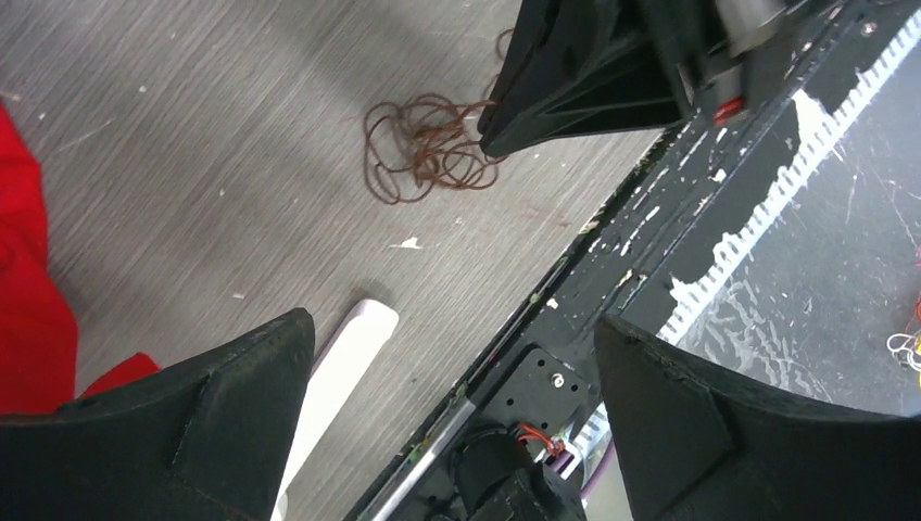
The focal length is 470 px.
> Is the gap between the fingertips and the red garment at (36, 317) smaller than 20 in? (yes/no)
yes
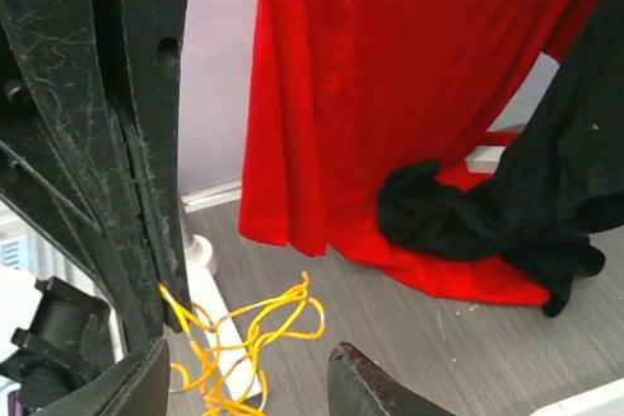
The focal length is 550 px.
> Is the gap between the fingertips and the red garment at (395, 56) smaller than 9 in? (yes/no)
no
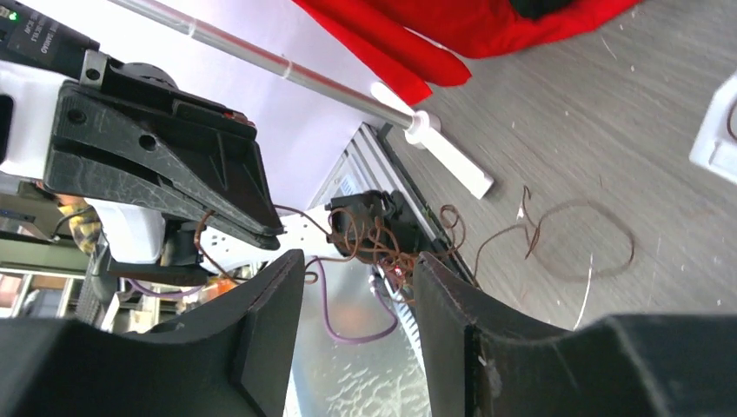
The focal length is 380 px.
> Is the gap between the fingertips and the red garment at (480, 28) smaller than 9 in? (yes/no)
no
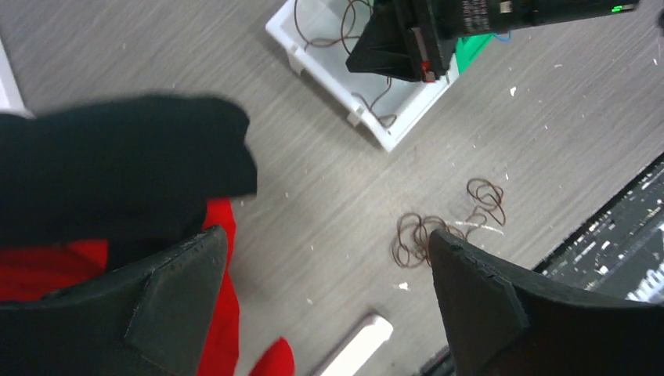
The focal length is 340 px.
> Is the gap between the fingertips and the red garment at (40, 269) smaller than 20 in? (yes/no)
yes
